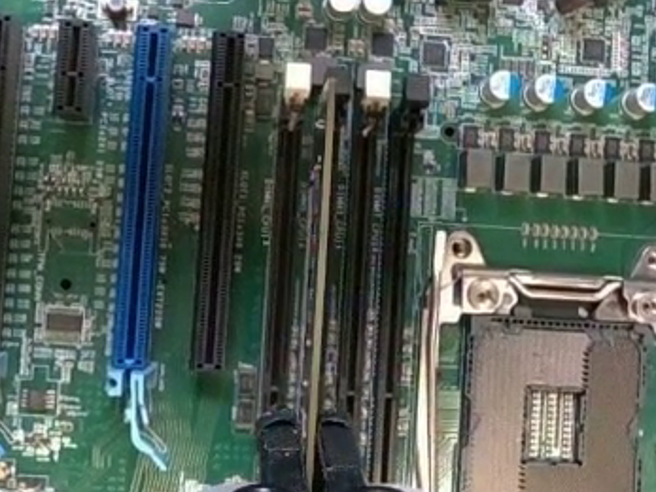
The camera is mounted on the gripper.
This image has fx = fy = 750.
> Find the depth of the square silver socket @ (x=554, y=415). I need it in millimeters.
around 211 mm
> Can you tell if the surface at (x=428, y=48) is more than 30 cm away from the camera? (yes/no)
no
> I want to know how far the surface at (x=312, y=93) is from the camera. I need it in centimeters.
around 20.0 cm
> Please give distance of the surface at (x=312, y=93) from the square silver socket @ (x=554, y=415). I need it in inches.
around 4.3 in
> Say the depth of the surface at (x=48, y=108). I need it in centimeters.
around 19.5 cm
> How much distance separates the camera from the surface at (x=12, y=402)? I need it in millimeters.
around 191 mm
